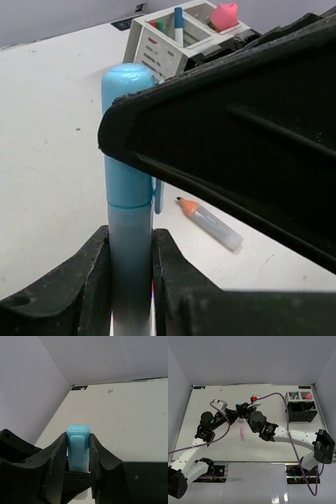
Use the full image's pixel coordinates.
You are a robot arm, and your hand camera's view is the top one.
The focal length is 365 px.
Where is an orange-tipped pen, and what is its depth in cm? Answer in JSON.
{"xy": [211, 225], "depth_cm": 47.9}
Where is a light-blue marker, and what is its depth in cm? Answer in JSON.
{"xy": [129, 172], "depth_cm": 10.4}
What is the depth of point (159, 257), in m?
0.11
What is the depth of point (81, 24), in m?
0.77
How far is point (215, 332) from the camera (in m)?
0.03
